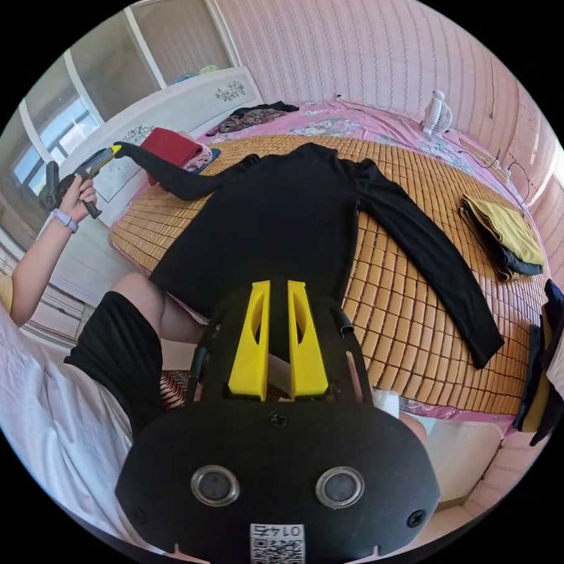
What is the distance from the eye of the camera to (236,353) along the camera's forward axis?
2.72 inches

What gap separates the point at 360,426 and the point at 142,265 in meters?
0.56

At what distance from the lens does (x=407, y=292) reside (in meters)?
0.23

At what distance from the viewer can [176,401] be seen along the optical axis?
0.24 m

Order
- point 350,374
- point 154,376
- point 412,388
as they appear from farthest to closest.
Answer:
point 154,376
point 412,388
point 350,374

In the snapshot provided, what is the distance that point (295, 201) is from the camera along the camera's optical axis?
36.4 cm

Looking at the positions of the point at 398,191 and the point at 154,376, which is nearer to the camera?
the point at 154,376

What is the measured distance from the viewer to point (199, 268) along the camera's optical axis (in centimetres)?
33.5

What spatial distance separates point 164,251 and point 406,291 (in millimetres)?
537

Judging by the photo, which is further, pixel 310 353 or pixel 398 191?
pixel 398 191

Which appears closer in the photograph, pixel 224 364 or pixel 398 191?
pixel 224 364

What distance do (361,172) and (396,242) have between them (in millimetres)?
211

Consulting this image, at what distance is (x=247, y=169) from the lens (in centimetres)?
46.0

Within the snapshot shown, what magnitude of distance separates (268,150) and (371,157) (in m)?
0.37

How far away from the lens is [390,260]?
0.26 metres

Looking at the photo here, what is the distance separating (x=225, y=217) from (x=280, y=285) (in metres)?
0.23

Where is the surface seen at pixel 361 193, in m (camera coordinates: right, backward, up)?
(0.175, -0.334, 0.195)

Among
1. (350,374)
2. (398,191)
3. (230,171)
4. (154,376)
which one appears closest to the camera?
(350,374)

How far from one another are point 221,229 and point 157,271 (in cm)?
19.2

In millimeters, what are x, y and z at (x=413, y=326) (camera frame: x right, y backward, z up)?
(195, -211, -65)

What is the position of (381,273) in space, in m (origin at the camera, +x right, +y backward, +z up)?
(0.162, -0.259, 0.013)

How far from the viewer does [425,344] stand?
0.640 ft

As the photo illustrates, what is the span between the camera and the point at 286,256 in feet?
1.00
